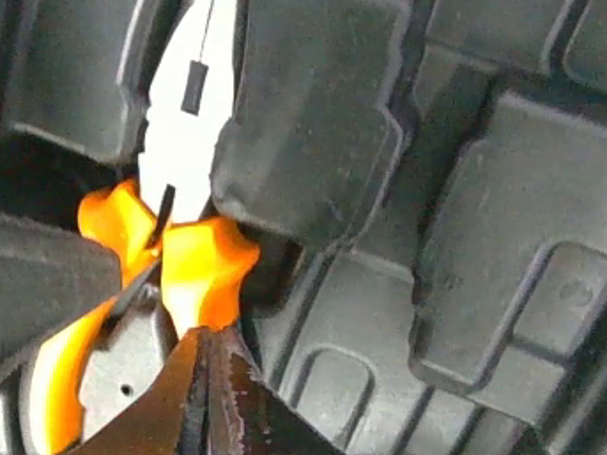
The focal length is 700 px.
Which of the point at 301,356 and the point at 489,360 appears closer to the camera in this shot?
the point at 489,360

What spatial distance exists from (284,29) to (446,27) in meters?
0.03

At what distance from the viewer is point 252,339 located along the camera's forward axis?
162 mm

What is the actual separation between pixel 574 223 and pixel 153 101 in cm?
8.0

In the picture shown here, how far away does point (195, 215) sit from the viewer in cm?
14.2

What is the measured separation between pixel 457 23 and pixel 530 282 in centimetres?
4.8

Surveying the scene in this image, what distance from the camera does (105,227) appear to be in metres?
0.15

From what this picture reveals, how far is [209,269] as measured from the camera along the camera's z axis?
142mm

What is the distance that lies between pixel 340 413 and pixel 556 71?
88 millimetres

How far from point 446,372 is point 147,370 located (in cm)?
6.9

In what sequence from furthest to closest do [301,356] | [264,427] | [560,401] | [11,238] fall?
1. [301,356]
2. [560,401]
3. [11,238]
4. [264,427]

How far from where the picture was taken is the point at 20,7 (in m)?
0.13

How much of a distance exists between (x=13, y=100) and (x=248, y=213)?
0.05 m

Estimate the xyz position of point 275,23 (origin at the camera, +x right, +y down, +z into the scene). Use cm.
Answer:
(-0.5, -3.5, 12.2)

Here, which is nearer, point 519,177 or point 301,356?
point 519,177

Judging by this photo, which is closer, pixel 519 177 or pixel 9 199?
pixel 519 177

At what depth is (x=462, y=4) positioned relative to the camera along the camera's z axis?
13.1 centimetres

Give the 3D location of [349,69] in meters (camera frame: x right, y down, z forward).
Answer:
(0.007, -0.027, 0.121)

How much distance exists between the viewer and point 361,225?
130 millimetres

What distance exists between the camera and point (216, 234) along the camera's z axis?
0.465 feet

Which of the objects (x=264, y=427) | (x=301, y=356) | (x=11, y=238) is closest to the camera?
(x=264, y=427)

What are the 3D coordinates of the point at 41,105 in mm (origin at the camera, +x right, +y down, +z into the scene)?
(-53, -25, 137)

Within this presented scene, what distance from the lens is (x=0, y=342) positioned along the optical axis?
124 millimetres
